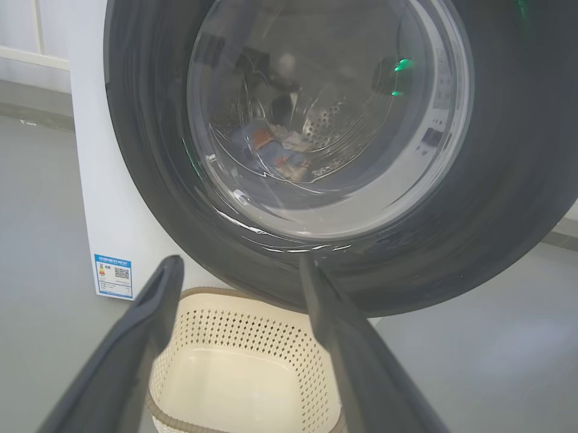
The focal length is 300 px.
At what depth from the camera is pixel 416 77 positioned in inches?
14.84

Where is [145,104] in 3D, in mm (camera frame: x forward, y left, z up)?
(317, 164, 128)

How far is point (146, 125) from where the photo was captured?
328mm

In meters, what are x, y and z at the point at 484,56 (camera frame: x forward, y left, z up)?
(0.316, -0.199, 0.164)

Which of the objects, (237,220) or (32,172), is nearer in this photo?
(237,220)

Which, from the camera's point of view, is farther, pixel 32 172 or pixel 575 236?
pixel 575 236

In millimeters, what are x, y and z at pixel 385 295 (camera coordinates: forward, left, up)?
(373, -114, -95)

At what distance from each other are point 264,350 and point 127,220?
1.150ft

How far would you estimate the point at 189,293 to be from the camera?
0.475 m

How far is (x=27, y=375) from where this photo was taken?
1.346ft

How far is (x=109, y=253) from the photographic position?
481 mm

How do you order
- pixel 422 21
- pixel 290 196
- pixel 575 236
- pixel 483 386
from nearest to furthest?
pixel 422 21
pixel 290 196
pixel 483 386
pixel 575 236

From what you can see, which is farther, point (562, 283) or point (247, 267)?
point (562, 283)

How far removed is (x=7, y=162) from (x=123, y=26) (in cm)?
85.2

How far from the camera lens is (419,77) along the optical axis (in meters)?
0.376

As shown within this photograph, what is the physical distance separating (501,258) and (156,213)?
1.311 feet

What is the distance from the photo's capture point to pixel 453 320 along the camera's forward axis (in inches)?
32.05

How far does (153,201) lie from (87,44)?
202 mm

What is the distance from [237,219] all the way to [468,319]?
0.731 meters

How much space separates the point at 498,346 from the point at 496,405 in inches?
7.23

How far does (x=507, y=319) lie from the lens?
0.882 meters

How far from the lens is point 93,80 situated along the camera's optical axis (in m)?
0.327

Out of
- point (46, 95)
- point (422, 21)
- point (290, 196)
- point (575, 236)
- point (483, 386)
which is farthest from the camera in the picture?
point (575, 236)
